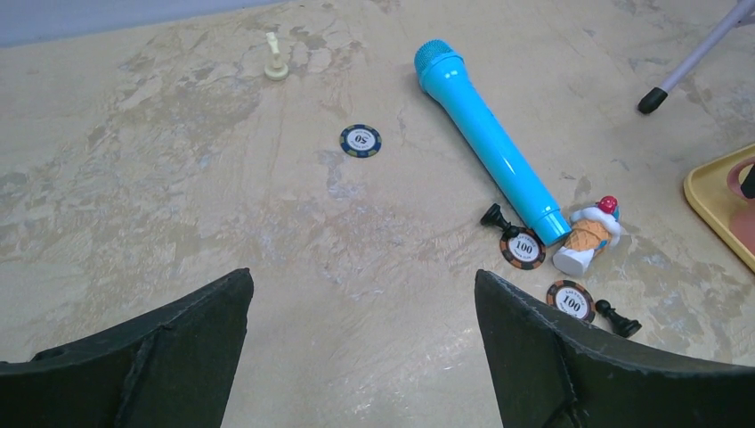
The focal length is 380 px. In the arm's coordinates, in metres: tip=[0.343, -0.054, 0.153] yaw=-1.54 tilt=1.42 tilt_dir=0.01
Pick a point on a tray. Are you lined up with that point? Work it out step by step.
Tray: pixel (711, 200)
Where the gripper would land if lowered vertically: (352, 362)
Offset right in the picture ≈ 0.356 m
Offset up in the picture ≈ 0.161 m
Picture right, in the arm's axes = (cos(yaw), sin(yaw)) = (cos(-1.54), sin(-1.54)) = (0.031, -1.000)
Picture up, in the arm's axes = (-sin(yaw), cos(yaw)) = (1.000, 0.031)
Move = offset right × picture right + offset up × picture up = 0.356 × (0.031, -1.000) + 0.161 × (1.000, 0.031) = (0.172, -0.351) m
Goal = tip + move = (0.343, -0.054) + (0.172, -0.351) = (0.515, -0.405) m
Length of the move = √(0.172² + (-0.351)²) = 0.391 m
Lined up (within 0.02 m)? 0.391 ≥ 0.02, so no
